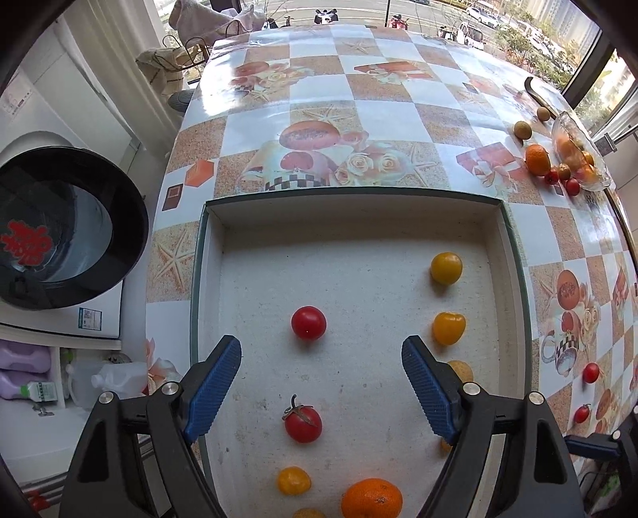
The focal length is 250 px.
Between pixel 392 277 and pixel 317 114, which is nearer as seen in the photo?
pixel 392 277

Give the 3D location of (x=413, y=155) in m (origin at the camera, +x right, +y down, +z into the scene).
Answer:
(0.081, -0.102, 0.187)

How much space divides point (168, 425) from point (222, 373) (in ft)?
0.122

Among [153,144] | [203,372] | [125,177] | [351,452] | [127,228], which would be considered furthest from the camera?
[153,144]

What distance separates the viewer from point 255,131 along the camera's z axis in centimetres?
19.8

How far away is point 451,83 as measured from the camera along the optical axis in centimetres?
22.2

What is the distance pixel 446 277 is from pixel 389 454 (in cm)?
12.4

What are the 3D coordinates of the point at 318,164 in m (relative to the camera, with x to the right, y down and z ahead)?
(-0.002, -0.087, 0.185)

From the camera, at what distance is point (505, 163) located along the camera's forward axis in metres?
0.188

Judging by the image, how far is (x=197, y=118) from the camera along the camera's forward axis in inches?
8.28

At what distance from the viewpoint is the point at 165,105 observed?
62.1cm

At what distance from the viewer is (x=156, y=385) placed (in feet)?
0.476

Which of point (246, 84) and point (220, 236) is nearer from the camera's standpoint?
point (220, 236)

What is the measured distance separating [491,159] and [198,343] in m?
0.297

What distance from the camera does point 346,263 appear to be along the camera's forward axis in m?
0.161

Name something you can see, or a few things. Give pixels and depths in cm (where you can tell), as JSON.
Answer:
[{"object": "white tray", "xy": [207, 279], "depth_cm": 14.3}, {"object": "worktop", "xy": [359, 99], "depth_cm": 20.7}, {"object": "red cherry tomato", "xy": [308, 322], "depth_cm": 13.6}, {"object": "glass dish", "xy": [580, 159]}]

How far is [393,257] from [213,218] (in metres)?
0.124

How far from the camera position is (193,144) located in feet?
0.654
